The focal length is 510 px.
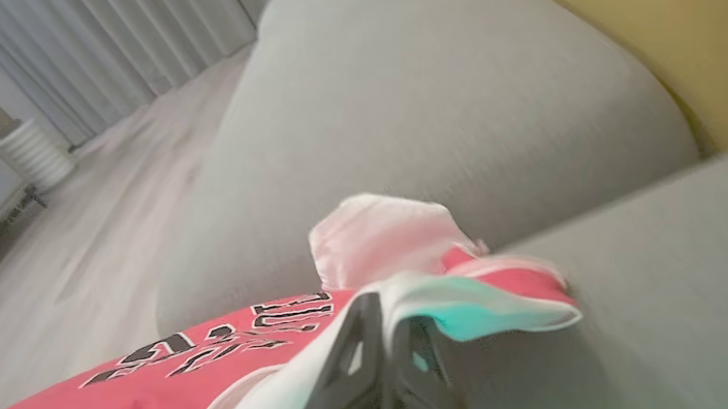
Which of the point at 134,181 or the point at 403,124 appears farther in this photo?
the point at 134,181

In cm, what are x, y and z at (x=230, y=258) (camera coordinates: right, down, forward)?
(-13.5, 5.6, 52.0)

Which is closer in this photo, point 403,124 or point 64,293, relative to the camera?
point 403,124

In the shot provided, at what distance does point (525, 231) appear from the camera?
440 millimetres

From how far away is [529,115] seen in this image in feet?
1.491

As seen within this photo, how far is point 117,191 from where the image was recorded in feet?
7.863

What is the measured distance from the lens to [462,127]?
477mm

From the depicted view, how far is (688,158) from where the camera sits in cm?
43.4

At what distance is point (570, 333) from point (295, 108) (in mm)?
544

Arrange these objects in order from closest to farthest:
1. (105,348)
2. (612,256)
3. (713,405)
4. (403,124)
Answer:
(713,405), (612,256), (403,124), (105,348)

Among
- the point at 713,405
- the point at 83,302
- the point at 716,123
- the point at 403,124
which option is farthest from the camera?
the point at 83,302

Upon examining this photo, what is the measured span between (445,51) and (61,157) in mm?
3301

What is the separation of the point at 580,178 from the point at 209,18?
3526 millimetres

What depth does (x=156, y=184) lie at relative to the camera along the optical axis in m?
2.167

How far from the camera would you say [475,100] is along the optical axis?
0.498m

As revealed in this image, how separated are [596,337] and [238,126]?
68.3 centimetres

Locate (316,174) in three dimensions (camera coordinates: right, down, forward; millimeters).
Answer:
(-49, -30, 536)

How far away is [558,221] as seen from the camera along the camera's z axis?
0.435 meters

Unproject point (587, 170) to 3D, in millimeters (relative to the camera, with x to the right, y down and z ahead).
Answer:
(189, -28, 432)

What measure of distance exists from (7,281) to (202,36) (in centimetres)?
205.6

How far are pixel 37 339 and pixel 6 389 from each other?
19.1cm

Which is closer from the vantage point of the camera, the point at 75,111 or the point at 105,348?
the point at 105,348

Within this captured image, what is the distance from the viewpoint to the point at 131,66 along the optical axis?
3642mm
